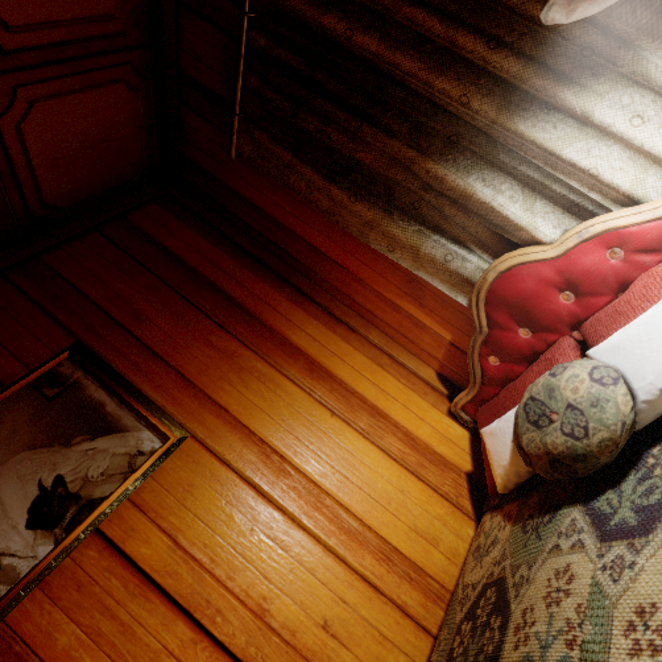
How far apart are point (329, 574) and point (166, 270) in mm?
1557

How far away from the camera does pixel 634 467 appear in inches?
42.6

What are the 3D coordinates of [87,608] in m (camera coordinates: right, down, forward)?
(-0.74, 0.85, 1.41)

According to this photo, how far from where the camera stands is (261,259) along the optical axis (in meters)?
2.38

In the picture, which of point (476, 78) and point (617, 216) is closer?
point (617, 216)

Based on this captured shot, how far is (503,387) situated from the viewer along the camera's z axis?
1.81 metres

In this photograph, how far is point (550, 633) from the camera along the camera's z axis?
0.97 m

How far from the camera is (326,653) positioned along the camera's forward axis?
1.49m

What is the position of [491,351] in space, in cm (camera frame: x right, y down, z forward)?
(67, 8, 172)

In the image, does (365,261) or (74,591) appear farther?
(365,261)

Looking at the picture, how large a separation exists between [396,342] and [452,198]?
1018 millimetres

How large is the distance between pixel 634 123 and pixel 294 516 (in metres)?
1.70

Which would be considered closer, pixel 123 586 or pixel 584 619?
pixel 584 619

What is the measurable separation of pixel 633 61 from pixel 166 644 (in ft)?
6.98

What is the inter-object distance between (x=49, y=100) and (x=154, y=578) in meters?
1.87

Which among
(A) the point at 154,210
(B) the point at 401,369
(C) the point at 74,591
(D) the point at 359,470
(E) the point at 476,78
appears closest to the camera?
(E) the point at 476,78

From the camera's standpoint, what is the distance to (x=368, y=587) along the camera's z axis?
1.62 meters

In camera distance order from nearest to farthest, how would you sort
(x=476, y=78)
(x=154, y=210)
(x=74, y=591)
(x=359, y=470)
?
(x=476, y=78) < (x=74, y=591) < (x=359, y=470) < (x=154, y=210)

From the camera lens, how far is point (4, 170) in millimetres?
1786

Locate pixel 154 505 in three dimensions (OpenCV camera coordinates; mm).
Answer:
(-626, 619, 1604)

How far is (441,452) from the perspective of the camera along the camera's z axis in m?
1.99

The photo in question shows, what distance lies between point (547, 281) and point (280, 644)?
4.90 ft

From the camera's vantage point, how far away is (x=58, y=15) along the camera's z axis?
155cm
